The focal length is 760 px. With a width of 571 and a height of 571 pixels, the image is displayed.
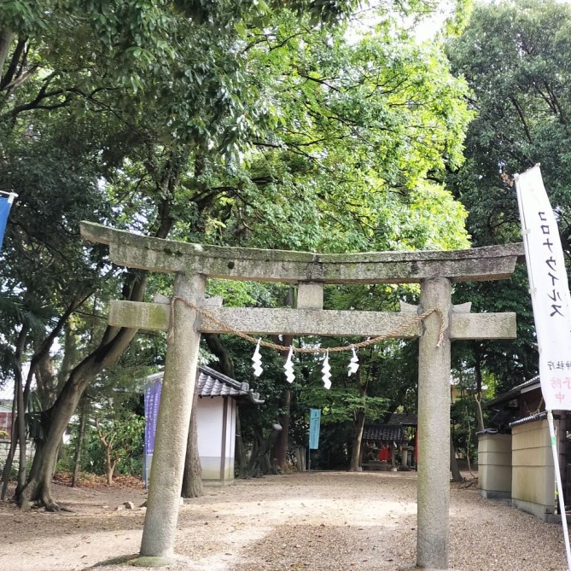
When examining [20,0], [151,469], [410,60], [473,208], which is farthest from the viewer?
[473,208]

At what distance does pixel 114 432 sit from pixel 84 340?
6.25 metres

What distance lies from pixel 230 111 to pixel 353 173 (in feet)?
22.1

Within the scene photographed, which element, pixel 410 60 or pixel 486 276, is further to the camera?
pixel 410 60

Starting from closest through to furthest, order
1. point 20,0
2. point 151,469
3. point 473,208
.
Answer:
point 20,0 < point 151,469 < point 473,208

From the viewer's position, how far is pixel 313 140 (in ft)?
48.1

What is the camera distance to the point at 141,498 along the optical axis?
71.6 ft

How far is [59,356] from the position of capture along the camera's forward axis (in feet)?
77.1

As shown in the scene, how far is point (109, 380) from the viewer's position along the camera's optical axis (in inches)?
882

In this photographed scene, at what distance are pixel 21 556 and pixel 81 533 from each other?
2.34 metres

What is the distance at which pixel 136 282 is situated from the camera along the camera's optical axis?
14726mm

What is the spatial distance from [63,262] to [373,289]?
11208 millimetres

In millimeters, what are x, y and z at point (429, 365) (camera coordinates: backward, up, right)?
(-9287, -998, 1797)

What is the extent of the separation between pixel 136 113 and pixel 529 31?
17.1m

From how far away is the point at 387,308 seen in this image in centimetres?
2134

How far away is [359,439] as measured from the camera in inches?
1360

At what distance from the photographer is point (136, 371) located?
2289cm

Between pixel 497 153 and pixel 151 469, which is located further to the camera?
pixel 497 153

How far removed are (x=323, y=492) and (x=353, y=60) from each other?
1084 centimetres

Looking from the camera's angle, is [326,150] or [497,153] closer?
[326,150]

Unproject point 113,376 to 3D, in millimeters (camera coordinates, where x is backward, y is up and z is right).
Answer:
(-22312, -2666, -4977)

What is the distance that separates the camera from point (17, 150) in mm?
13149

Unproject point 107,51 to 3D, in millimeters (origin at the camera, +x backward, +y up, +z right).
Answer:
(-7721, 2272, -1726)
